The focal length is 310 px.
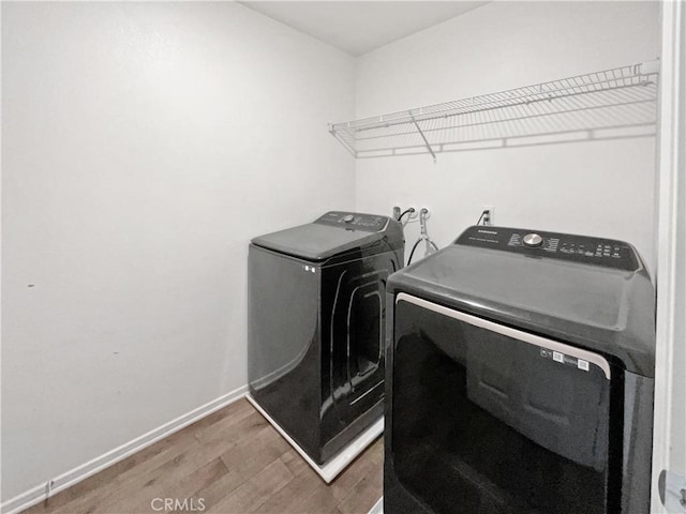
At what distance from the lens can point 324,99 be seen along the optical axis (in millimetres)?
2346

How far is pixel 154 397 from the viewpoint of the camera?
1.74 meters

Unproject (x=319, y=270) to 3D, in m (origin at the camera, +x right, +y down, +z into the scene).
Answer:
(-0.11, 0.06, 1.51)

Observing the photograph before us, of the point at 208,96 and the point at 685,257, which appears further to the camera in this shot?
the point at 208,96

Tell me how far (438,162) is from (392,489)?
1.81 m

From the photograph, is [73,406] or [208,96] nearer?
[73,406]

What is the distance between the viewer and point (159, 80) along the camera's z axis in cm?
157

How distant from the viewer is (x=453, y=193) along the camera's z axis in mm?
2016

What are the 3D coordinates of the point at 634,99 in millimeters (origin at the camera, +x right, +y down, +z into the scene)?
(1305, -709, 1400)

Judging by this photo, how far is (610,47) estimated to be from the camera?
1.43 m

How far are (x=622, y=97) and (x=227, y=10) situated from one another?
2079 millimetres

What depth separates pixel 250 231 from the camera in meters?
2.03

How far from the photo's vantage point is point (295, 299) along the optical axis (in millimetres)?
1647

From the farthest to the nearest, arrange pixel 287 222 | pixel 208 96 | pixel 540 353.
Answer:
pixel 287 222, pixel 208 96, pixel 540 353

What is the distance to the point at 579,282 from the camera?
1.05 metres

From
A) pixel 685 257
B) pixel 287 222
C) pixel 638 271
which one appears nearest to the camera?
pixel 685 257

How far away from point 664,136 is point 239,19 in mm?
2138

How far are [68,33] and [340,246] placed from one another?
1.47m

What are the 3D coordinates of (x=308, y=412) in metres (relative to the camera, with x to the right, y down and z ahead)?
(-0.18, 0.81, 1.62)

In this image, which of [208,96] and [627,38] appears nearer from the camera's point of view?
[627,38]

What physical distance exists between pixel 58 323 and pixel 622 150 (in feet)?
8.80

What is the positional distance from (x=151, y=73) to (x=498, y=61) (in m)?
1.85

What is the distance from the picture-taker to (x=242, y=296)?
204 centimetres
